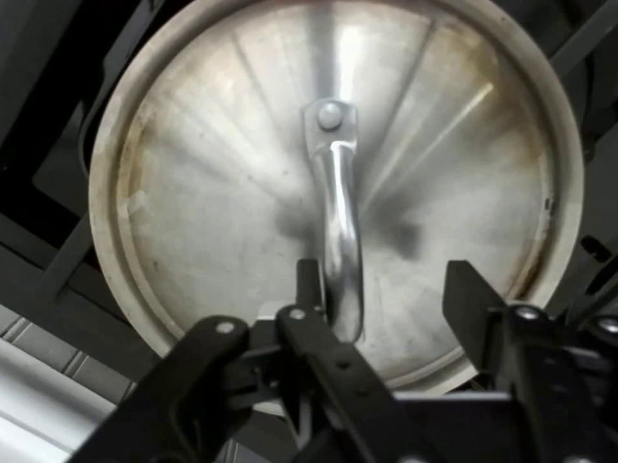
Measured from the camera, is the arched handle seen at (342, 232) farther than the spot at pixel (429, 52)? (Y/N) N
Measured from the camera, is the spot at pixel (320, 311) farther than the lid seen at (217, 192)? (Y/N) N
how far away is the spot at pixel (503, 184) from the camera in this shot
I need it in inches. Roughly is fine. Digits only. 7
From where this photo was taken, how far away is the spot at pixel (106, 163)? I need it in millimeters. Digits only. 178
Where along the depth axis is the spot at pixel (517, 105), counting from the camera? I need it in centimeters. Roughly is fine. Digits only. 17
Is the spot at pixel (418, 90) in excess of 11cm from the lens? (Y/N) Y
